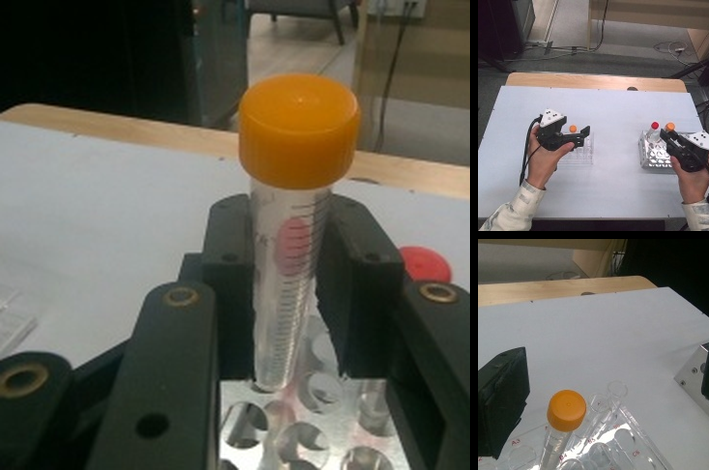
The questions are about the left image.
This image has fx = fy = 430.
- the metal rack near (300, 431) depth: 0.147 metres.
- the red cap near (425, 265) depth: 0.130 metres.
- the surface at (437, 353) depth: 0.059 metres.
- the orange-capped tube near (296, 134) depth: 0.066 metres.
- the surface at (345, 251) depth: 0.079 metres.
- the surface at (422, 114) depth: 2.194 metres.
